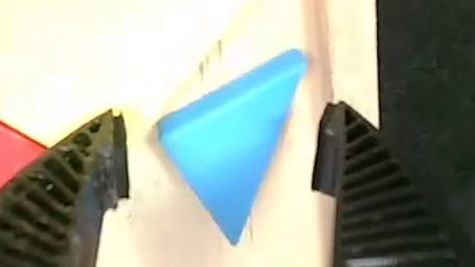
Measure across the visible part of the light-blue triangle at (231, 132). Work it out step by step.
True span ~ 2.4 cm
Edges: (178, 110), (276, 151)
Span in the image = sqrt((276 - 178)**2 + (151 - 110)**2) = 106 px
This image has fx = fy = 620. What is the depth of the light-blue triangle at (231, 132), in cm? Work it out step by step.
Distance from the camera = focal length * true span / span in the image = 620 * 2.4 / 106 = 14.0 cm
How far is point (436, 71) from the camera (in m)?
0.146
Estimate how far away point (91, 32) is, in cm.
12.5
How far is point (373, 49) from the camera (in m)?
0.132
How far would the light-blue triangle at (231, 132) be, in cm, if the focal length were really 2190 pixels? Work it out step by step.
Distance from the camera = focal length * true span / span in the image = 2190 * 2.4 / 106 = 49.6 cm
